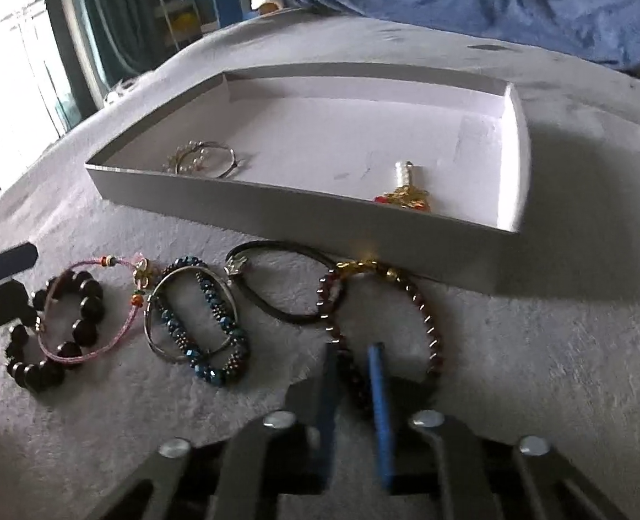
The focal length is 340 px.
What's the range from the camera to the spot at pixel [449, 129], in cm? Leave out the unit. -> 22.6
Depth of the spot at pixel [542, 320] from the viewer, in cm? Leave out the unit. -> 11.5
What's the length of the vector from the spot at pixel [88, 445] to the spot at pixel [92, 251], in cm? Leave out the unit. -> 13.8
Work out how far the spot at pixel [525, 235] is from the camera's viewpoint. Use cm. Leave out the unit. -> 14.9
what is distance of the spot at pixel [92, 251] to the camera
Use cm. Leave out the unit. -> 19.6
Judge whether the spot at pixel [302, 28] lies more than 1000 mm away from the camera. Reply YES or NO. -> NO
